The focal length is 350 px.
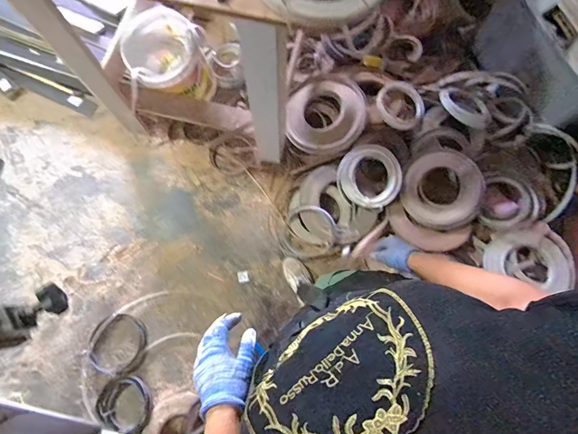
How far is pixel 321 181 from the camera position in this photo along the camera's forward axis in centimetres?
147.0

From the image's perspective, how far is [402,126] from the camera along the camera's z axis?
1.443 meters

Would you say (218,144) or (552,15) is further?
(218,144)

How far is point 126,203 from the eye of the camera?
59.97 inches

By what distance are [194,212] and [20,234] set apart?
0.773 metres

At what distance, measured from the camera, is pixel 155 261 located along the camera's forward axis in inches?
58.47

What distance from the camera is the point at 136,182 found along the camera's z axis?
153.4cm

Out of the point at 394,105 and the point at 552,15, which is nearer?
the point at 552,15

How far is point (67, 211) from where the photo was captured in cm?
151.6

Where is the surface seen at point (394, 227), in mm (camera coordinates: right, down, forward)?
(430, 42, 1426)

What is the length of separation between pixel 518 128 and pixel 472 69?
0.309m

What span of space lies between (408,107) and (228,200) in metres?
0.849

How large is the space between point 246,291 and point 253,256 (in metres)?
0.143

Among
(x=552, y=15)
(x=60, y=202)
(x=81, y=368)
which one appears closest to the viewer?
(x=552, y=15)

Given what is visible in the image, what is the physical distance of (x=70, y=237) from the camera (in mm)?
1492

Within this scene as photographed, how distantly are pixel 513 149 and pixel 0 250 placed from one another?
2.191 meters

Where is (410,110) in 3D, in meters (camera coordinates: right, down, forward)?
(0.496, -0.435, 1.427)

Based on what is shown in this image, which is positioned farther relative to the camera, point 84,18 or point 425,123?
point 84,18

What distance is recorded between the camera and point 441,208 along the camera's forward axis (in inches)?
56.52

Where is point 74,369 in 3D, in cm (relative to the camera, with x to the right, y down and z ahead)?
(-86.8, 61.6, 137.7)

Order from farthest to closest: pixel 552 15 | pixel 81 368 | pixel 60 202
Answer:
pixel 60 202 > pixel 81 368 > pixel 552 15

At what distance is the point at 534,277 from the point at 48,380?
77.73 inches

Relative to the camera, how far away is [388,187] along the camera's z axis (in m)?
1.414
